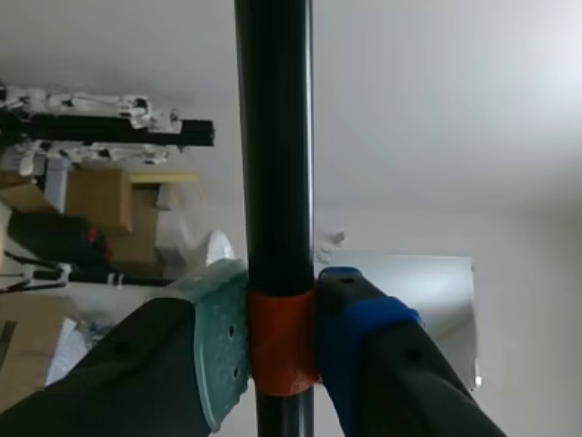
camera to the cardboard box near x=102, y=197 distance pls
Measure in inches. 90.9in
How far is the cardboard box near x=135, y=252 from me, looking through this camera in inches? 97.5in
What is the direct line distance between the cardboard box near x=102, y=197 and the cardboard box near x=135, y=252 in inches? 11.1in
